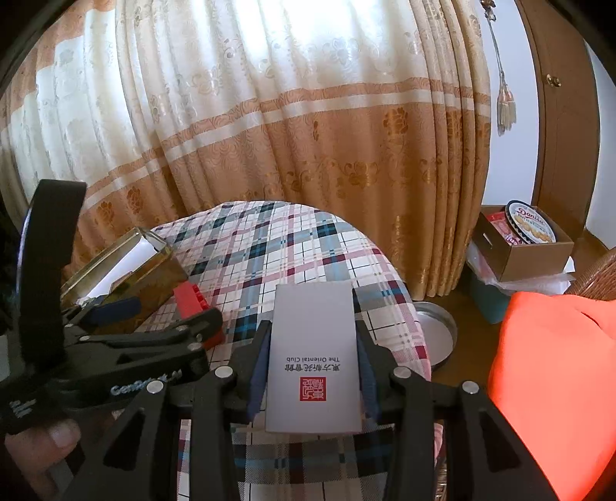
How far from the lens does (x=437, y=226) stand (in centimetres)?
62.1

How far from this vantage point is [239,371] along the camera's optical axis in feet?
0.26

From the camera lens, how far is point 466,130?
1.466 feet

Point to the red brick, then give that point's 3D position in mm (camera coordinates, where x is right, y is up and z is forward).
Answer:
(192,304), at (-97, -32, 175)

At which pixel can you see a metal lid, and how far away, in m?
(437, 331), 0.736 m

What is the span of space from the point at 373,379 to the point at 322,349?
3.1 cm

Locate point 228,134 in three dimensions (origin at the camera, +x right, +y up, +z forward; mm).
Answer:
(-192, 306, 470)

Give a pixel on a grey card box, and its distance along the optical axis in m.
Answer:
[313, 358], 0.099 m

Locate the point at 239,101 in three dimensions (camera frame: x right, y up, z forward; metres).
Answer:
(-0.154, 0.351, 0.403)

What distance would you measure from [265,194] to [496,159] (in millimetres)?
848

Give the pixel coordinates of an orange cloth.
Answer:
(550, 370)

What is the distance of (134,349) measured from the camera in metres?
0.08

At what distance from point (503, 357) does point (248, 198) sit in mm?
608

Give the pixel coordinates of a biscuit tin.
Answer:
(529, 227)

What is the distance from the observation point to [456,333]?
2.266ft

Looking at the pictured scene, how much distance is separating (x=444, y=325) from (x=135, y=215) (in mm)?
1090

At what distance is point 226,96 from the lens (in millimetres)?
412

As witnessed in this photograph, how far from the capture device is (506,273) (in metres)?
0.55

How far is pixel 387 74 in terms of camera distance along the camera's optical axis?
45.1 centimetres

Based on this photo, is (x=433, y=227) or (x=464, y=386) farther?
(x=433, y=227)

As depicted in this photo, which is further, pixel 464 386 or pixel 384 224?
pixel 384 224

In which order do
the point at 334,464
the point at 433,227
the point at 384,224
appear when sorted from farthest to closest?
the point at 384,224 > the point at 433,227 > the point at 334,464
